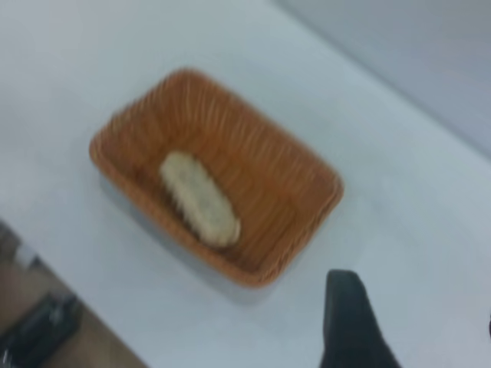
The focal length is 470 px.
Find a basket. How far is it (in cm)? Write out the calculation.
Position in the image: (281, 191)
Opposite edges: (126, 107), (306, 244)
Apparent size = sqrt((306 - 126)^2 + (244 - 107)^2) = 226 px
Physical size: about 30.6 cm
Depth = focal length * physical size / apparent size = 470 * 30.6 / 226 = 63.6 cm
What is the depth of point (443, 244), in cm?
68.7
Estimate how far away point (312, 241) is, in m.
0.670
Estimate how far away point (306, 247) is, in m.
0.665
